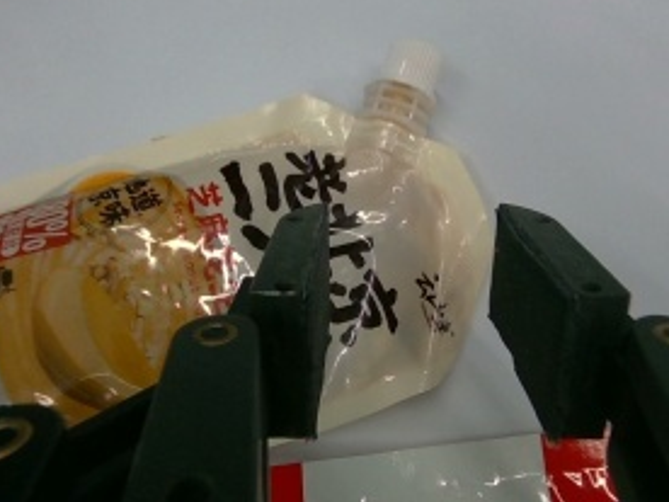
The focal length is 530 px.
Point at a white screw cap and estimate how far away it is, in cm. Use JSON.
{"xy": [413, 66], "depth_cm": 15.3}
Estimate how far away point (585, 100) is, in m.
0.170
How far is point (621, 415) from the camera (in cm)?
7.0
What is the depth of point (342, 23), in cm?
18.4
